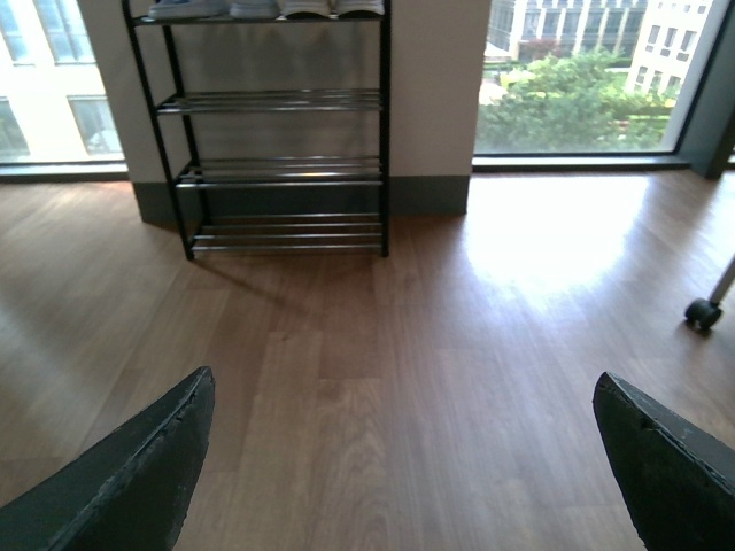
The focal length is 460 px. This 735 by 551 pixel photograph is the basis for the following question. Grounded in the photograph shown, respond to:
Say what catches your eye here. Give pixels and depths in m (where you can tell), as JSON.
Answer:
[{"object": "shoes", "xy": [265, 10]}, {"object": "castor", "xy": [701, 312], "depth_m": 0.920}]

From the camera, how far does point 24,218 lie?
1.330 meters

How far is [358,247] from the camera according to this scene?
1179 mm

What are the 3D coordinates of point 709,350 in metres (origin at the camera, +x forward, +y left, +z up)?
(0.854, -0.644, -0.132)

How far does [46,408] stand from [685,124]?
1.958 m

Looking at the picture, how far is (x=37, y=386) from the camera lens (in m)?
0.791

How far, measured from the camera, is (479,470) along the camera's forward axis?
0.654m

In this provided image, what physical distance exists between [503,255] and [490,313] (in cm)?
25.4

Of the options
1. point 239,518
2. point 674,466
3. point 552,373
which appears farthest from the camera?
point 552,373

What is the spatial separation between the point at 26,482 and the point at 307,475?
39.7cm

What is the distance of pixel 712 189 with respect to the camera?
4.866ft

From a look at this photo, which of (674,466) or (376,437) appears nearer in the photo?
(674,466)

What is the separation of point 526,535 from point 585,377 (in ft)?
1.070

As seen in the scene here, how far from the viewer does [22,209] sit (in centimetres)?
138.1

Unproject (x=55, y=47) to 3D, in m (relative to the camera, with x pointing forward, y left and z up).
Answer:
(1.320, 0.909, 0.680)

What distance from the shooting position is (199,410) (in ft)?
0.294

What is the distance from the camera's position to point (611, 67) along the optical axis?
1447 millimetres

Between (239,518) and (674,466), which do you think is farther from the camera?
(239,518)
